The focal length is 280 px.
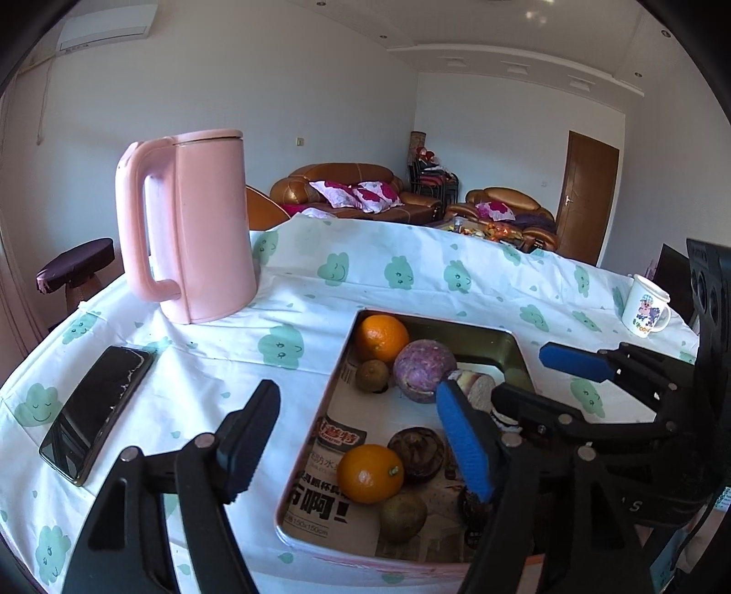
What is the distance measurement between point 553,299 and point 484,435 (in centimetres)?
44.7

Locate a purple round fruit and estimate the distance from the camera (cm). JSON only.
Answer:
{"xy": [422, 370], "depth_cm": 19.2}

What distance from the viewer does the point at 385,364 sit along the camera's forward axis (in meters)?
0.225

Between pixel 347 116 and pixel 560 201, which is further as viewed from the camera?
pixel 560 201

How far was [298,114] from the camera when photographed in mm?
2292

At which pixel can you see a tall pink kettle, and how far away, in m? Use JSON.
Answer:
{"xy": [201, 224], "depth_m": 0.249}

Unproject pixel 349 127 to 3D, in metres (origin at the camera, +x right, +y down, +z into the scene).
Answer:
(-0.101, -2.278, 2.887)

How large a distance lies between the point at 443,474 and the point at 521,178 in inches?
177.84

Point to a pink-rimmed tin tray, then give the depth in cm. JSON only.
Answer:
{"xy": [479, 338], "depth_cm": 24.1}

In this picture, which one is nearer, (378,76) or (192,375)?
(192,375)

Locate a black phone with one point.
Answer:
[98, 407]

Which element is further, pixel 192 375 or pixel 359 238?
pixel 359 238

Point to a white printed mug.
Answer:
(646, 306)

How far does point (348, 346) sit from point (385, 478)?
11.2cm

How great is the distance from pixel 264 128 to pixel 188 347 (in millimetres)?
2631

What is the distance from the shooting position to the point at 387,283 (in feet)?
1.309

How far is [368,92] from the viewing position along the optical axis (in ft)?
9.382

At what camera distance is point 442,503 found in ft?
0.456

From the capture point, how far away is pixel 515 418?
0.121 meters

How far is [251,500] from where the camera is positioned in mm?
132

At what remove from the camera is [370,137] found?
3245mm

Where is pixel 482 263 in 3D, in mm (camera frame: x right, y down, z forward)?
(203, -79, 417)
